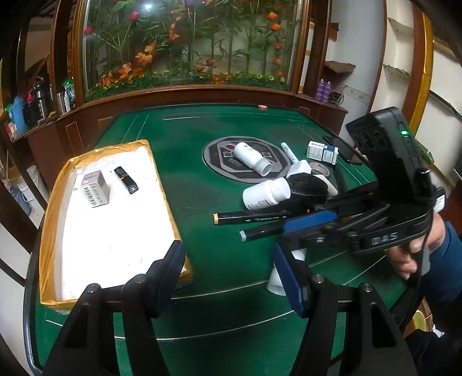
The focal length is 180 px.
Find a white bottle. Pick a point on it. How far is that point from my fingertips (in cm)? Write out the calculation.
Where the fingertips would meet: pixel (229, 241), depth: about 13.1 cm
White bottle: pixel (263, 195), depth: about 23.0 cm
Forward = object depth - fingertip depth = 23.0 - 13.1 = 9.9 cm
Right of the fingertips: about 4.5 cm
Down from the fingertips: about -3.5 cm
Total distance = sqrt(forward^2 + right^2 + down^2) = sqrt(9.9^2 + 4.5^2 + (-3.5)^2) = 11.4 cm
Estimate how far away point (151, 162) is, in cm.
30.0
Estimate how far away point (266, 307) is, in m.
0.157
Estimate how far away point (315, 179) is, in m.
0.240
